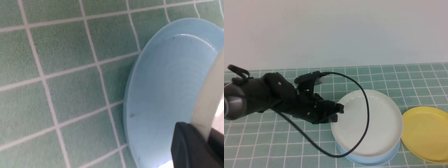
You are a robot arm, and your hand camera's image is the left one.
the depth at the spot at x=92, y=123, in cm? Looks like 16.0 cm.
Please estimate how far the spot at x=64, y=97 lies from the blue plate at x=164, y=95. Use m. My estimate is 0.090 m.
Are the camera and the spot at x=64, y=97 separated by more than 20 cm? Nope
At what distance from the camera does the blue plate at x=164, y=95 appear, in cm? 19.0 cm from the camera.
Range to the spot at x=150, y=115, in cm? It's about 18.2 cm away.
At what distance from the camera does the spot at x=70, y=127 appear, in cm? 15.2 cm, roughly.
